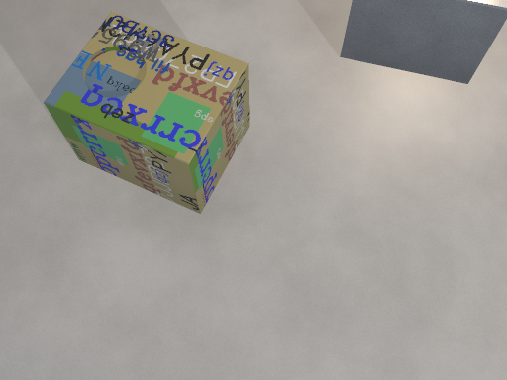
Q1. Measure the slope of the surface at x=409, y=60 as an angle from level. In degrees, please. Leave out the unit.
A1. 90

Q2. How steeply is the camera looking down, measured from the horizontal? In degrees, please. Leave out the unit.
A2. 65

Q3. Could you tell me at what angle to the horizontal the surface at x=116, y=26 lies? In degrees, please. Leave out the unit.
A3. 0

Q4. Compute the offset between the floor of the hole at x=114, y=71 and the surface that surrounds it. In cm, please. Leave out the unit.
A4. 0.3

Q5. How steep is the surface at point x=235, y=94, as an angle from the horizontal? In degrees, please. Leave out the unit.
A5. 89

